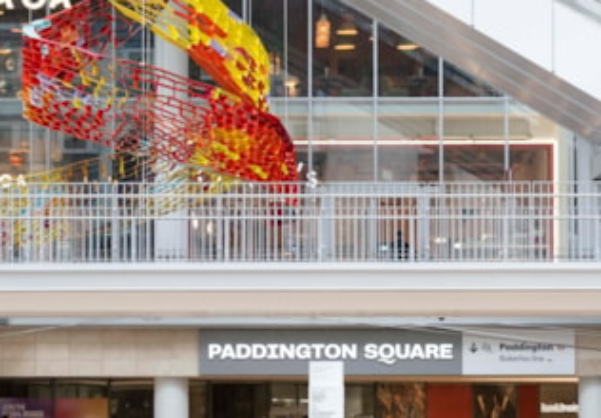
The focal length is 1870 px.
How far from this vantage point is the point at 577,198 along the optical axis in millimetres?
25054

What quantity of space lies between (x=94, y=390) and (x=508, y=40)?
15.5 meters

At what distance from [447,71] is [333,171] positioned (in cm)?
298

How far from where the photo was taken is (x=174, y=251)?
25229 mm

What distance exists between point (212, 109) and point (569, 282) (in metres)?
5.00

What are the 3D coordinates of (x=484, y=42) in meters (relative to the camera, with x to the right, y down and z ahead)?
(2.74, -2.49, 27.83)

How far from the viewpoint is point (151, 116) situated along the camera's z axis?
23415 mm

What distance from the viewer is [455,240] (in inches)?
964

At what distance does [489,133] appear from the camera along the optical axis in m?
36.4

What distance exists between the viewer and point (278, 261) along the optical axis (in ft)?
78.6

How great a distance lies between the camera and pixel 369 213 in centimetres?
2491

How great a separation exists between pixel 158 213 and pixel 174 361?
925 centimetres

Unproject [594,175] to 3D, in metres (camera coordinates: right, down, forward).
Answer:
(5.08, -0.58, 32.21)

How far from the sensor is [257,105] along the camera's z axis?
23.7 m

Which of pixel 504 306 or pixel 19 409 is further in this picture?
pixel 19 409

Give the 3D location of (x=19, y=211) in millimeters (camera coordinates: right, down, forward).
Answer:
(-3823, 39, 25537)

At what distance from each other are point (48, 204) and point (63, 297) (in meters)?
1.89

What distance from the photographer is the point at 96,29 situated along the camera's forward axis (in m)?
37.4

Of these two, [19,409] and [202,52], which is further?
[19,409]

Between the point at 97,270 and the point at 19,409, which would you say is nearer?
the point at 97,270

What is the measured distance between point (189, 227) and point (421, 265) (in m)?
3.40
